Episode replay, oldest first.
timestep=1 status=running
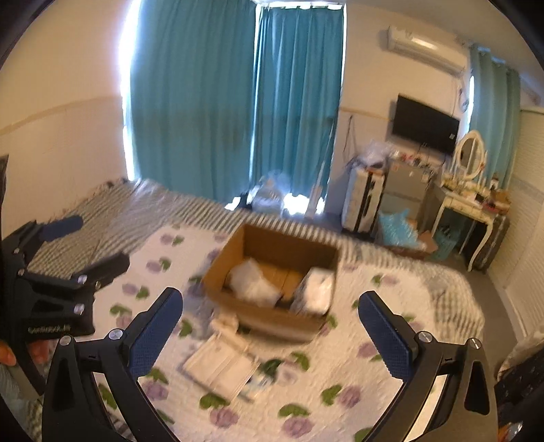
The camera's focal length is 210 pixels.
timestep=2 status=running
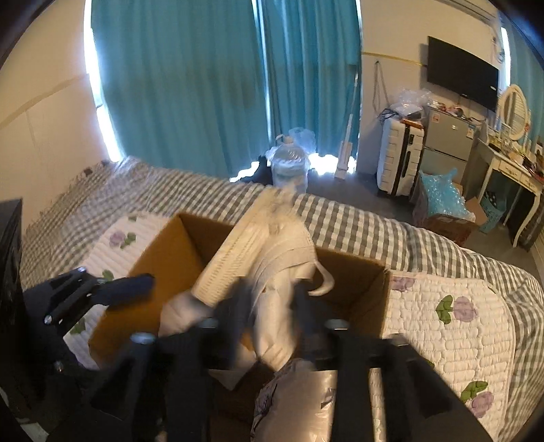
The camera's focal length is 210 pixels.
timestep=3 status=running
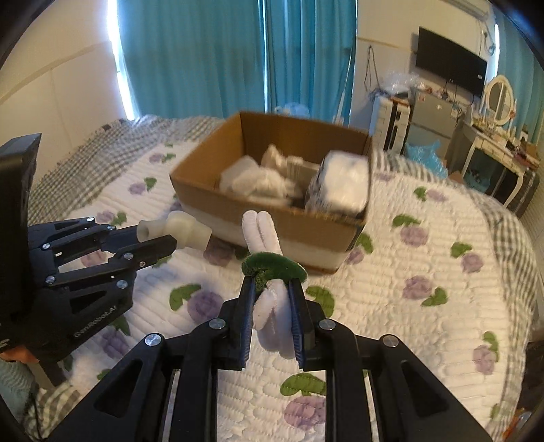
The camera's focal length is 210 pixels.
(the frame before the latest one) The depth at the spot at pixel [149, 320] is 19 cm.
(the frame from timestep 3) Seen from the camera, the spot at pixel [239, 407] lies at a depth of 15 cm.
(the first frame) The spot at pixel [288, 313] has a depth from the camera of 30 cm.
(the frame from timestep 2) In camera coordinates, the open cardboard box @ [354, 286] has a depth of 18 cm.
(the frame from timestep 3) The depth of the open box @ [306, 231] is 20 cm.
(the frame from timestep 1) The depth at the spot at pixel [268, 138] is 225 cm.
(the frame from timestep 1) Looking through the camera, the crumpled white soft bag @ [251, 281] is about 39 cm away.
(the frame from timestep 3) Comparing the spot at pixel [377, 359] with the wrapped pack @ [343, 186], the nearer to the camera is the spot at pixel [377, 359].
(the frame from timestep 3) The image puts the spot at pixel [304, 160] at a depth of 35 cm.
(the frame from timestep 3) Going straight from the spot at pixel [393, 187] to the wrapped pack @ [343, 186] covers 23 cm.
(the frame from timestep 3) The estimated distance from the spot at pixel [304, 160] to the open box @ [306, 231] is 19 cm.
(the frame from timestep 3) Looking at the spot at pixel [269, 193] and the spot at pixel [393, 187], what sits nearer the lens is the spot at pixel [269, 193].
